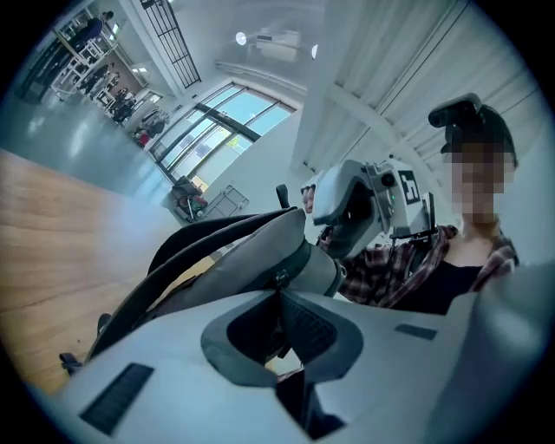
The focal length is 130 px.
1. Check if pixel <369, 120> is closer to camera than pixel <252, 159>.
Yes.
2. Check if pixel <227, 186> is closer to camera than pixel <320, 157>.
No.
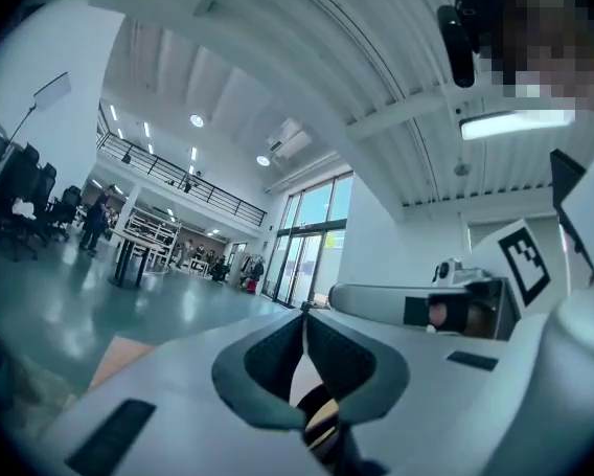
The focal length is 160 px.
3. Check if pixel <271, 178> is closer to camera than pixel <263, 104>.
No.
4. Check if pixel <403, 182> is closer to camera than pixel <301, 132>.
Yes.
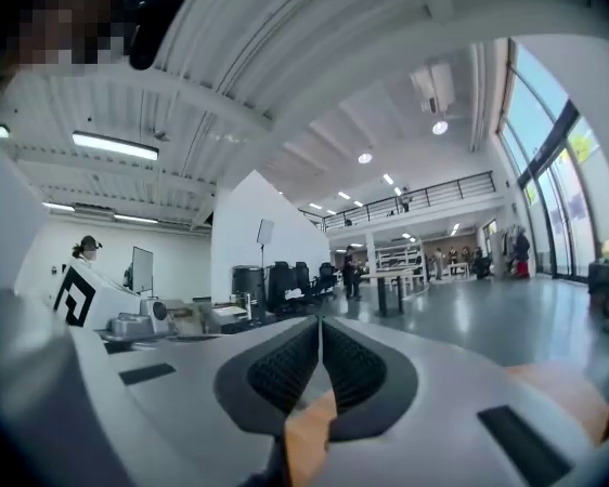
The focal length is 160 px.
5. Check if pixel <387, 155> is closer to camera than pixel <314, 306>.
No.
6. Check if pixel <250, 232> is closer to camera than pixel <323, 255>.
Yes.
